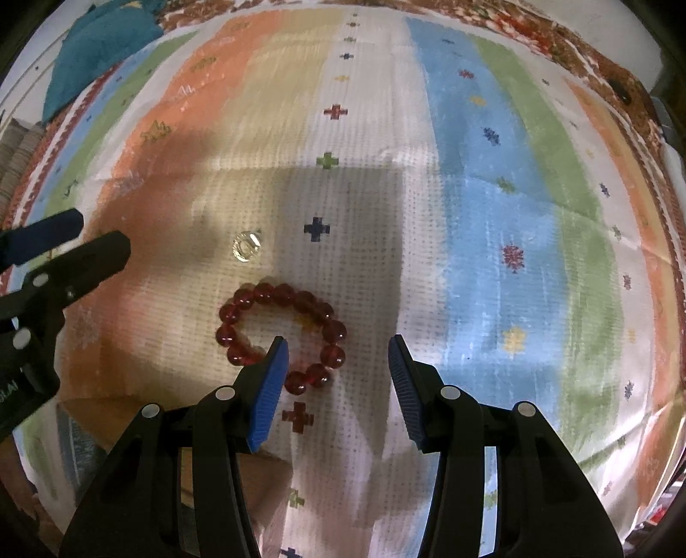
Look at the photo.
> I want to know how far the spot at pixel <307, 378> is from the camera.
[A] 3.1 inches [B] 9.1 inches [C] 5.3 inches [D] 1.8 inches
C
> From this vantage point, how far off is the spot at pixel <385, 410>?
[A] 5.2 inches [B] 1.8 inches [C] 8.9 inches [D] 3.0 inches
A
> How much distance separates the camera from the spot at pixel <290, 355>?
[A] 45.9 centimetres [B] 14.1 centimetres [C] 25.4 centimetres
B
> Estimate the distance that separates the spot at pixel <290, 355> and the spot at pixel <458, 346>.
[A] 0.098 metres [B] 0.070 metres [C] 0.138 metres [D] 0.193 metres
A
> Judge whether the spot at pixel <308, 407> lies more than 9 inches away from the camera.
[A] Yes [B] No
B
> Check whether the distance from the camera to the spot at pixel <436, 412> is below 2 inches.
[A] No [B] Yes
A
